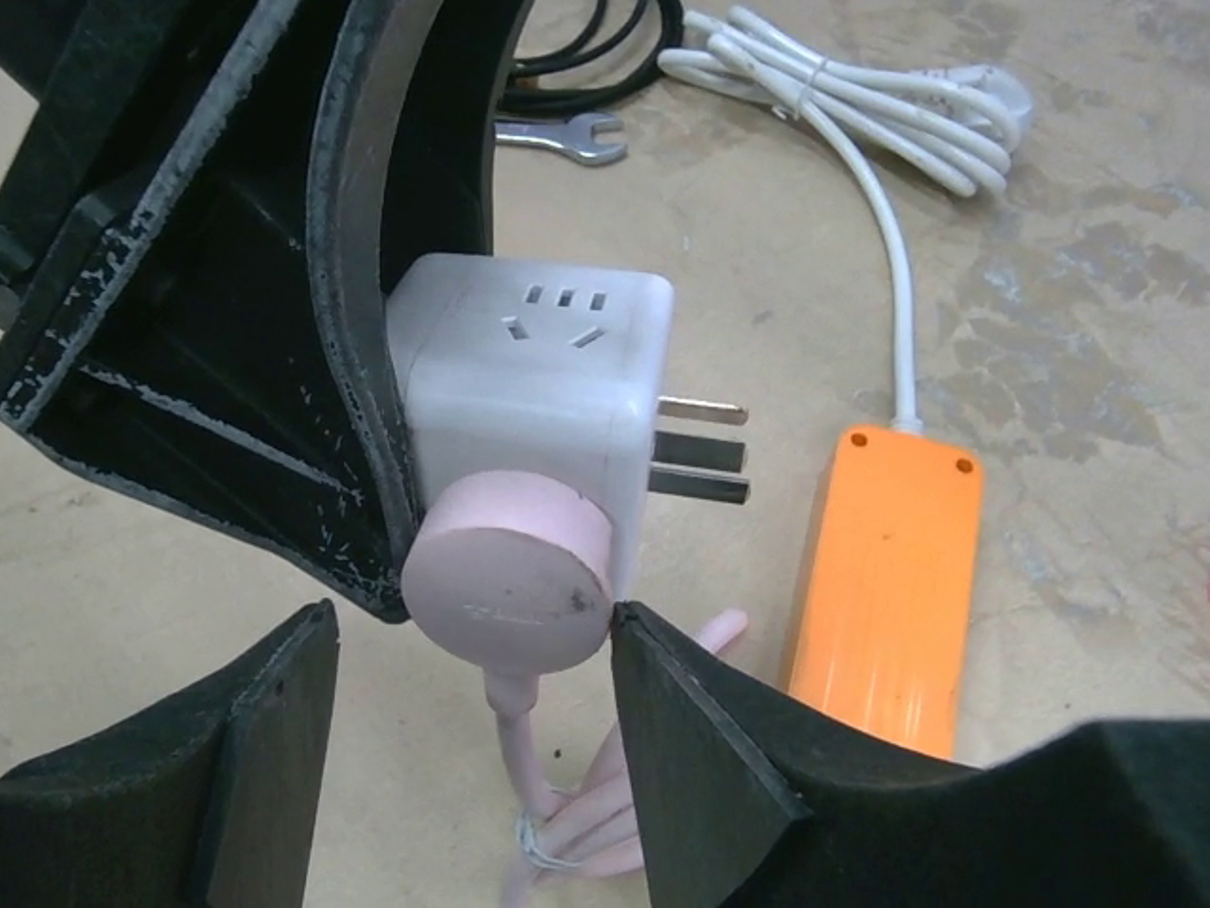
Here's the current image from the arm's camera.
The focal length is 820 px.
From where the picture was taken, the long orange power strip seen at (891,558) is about 27.5 cm away.
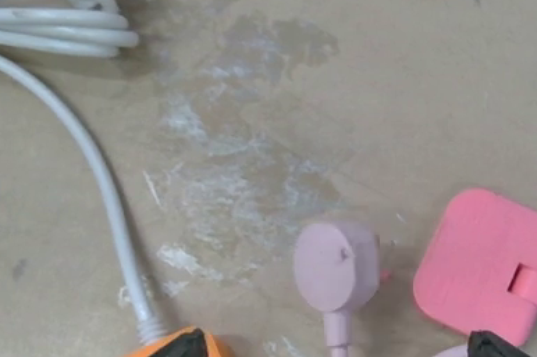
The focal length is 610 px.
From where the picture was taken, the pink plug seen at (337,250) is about 25.5 cm away.
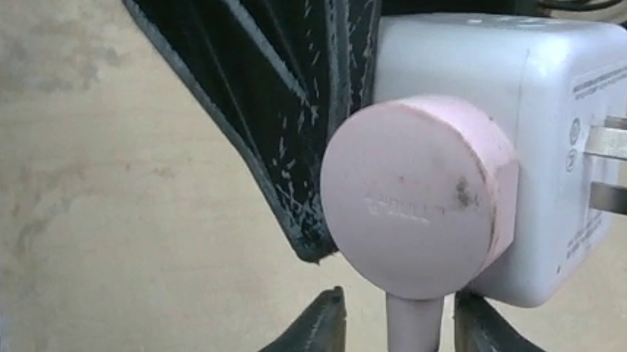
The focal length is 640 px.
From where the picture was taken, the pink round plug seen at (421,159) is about 10.8 cm away.
